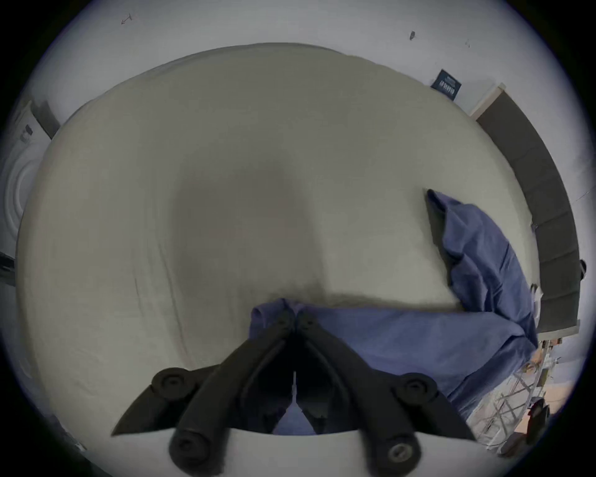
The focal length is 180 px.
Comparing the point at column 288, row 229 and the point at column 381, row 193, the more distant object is the point at column 381, row 193.
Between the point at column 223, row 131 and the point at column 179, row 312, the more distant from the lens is the point at column 223, row 131.
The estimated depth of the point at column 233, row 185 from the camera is six inches.
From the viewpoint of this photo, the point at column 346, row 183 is six inches away.
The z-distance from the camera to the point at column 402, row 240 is six inches.
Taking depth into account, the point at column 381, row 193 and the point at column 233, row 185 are six inches apart.
